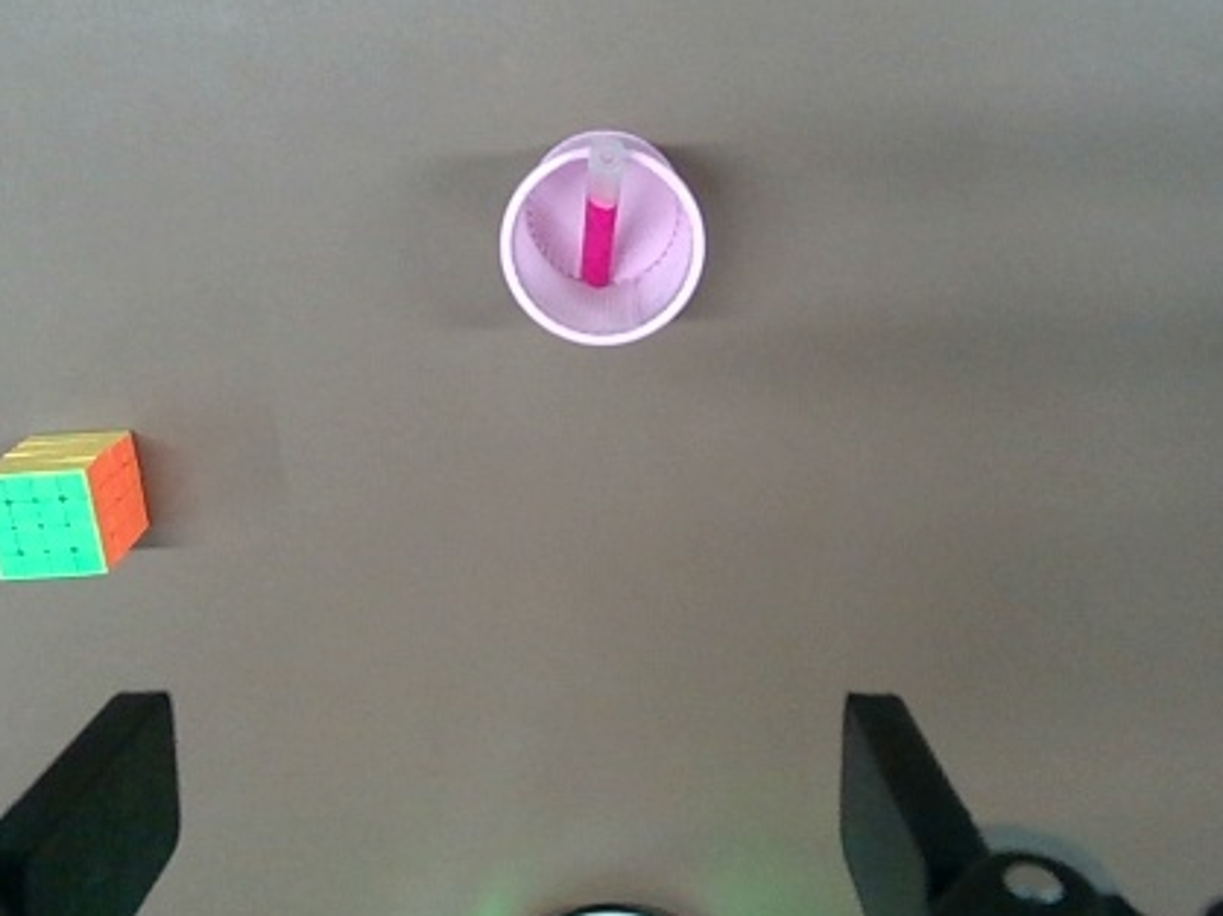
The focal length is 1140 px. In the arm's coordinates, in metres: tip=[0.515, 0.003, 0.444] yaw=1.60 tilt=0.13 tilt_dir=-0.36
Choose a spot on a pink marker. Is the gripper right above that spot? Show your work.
Pink marker: pixel (610, 153)
Where the gripper would land: (602, 283)
Error right in the picture ≈ 0.007 m
Error up in the picture ≈ 0.071 m
Picture right, in the arm's axes = (cos(yaw), sin(yaw)) = (cos(1.60), sin(1.60)) = (-0.029, 1.000)
Picture up, in the arm's axes = (-sin(yaw), cos(yaw)) = (-1.000, -0.029)
Move = error right · picture right + error up · picture up = 0.007 · (-0.029, 1.000) + 0.071 · (-1.000, -0.029) = (-0.071, 0.005) m
New position = tip + move = (0.515, 0.003) + (-0.071, 0.005) = (0.444, 0.008) m
Distance to move = √((-0.071)² + 0.005²) = 0.071 m
Lined up (within 0.02 m)? 0.071 ≥ 0.02, so no
